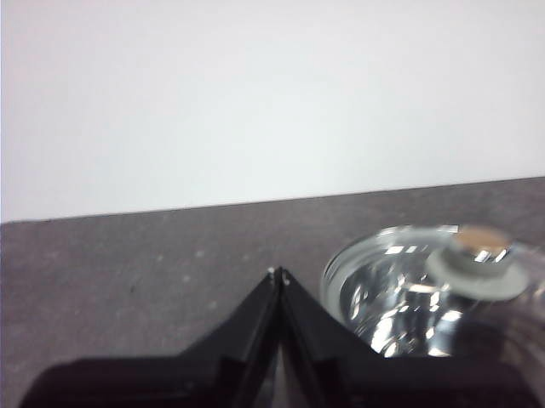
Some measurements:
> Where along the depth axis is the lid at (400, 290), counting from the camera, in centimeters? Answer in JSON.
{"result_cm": 40.7}
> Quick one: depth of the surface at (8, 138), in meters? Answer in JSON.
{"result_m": 0.695}
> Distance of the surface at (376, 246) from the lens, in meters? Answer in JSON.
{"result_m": 0.397}
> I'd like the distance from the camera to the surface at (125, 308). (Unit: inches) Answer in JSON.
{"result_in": 20.6}
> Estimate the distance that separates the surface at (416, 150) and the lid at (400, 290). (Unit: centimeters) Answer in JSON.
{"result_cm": 51.6}
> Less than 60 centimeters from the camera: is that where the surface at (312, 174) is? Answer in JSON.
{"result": false}
